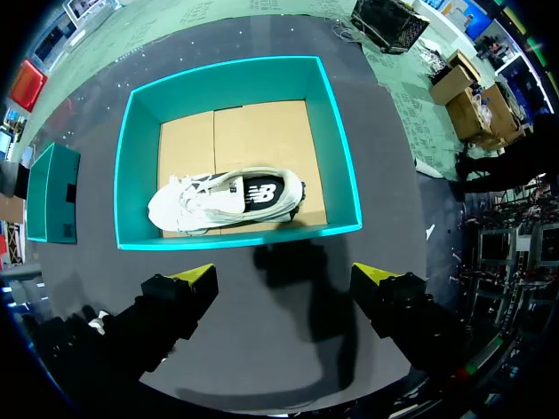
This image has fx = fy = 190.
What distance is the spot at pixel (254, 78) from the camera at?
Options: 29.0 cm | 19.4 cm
29.0 cm
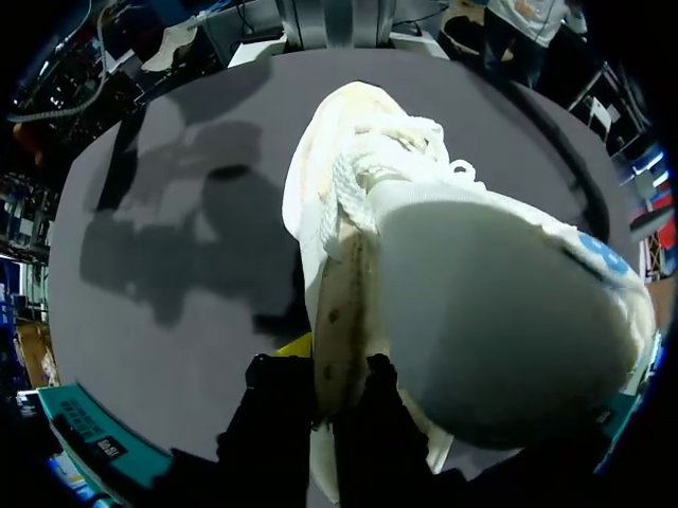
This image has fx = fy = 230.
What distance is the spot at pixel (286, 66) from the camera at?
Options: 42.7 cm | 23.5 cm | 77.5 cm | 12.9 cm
23.5 cm
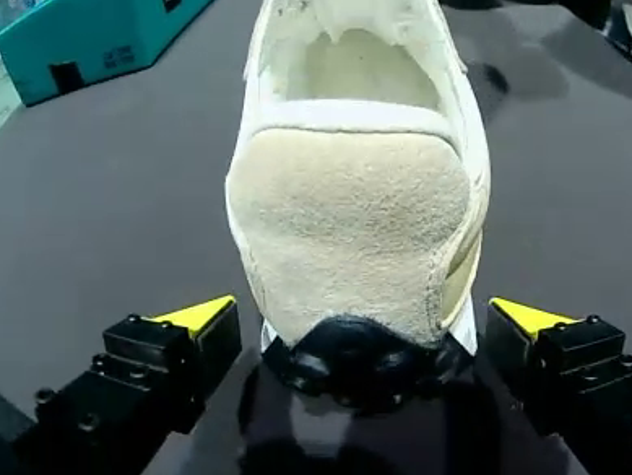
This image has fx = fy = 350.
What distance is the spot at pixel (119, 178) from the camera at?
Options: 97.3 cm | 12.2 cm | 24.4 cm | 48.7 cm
24.4 cm
